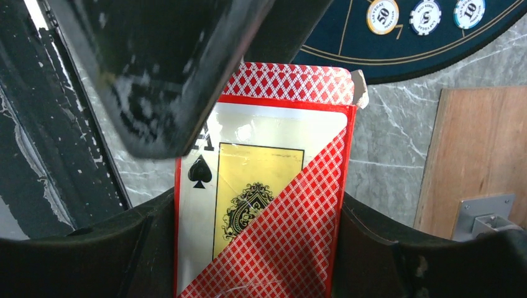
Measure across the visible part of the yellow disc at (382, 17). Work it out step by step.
True size: about 3.8 cm
Edges: (366, 17), (398, 17)
Size in the image = 398 - 366 = 32 px
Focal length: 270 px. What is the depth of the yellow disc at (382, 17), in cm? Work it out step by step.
Depth = focal length * true size / size in the image = 270 * 3.8 / 32 = 32.1 cm
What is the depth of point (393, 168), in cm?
38.7
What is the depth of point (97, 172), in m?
0.312
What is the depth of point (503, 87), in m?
0.366
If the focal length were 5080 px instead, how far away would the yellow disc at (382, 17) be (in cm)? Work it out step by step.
Depth = focal length * true size / size in the image = 5080 * 3.8 / 32 = 603.2 cm
